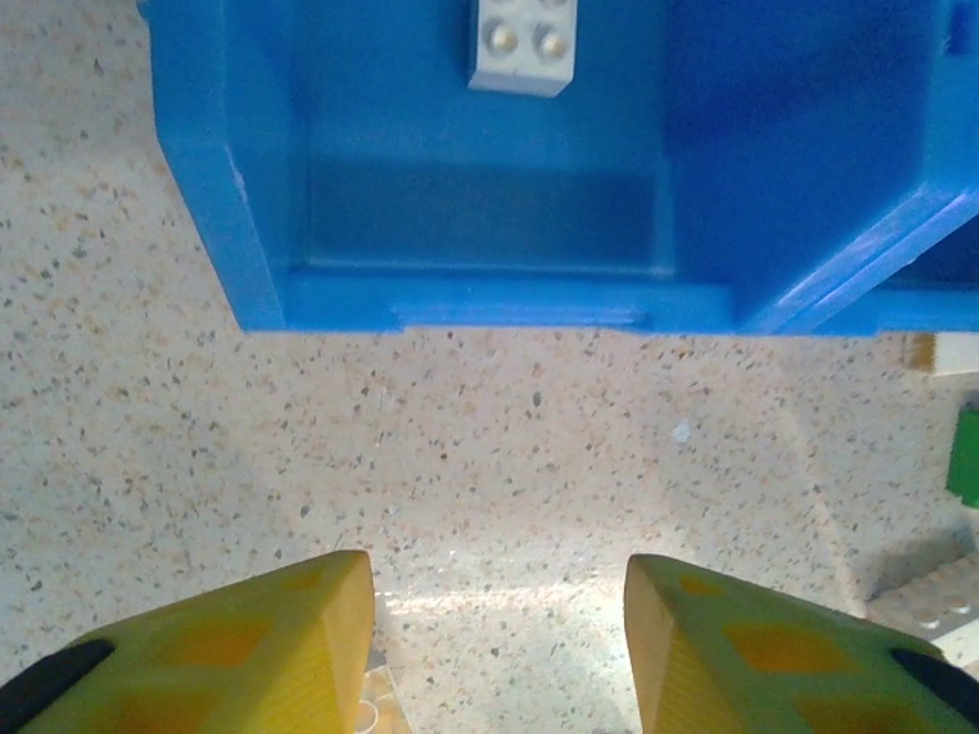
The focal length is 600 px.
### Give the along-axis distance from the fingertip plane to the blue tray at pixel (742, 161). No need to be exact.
around 13 cm

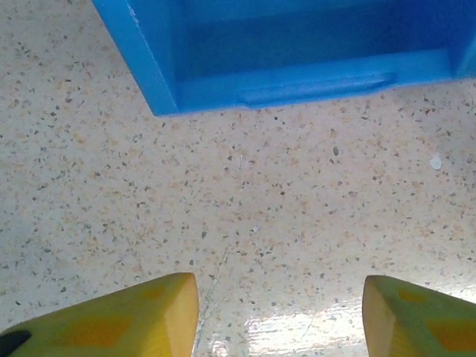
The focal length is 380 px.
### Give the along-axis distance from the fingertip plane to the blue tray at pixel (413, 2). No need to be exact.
around 16 cm

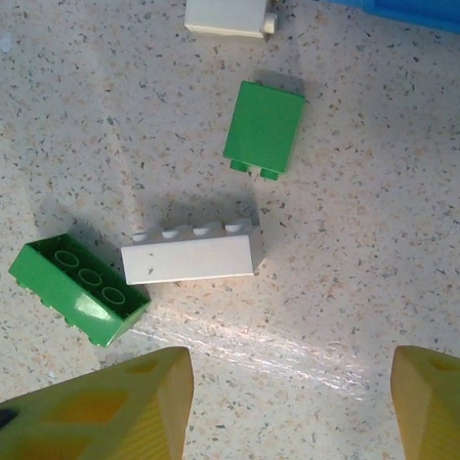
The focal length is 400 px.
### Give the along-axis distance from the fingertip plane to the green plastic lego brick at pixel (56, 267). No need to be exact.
around 10 cm

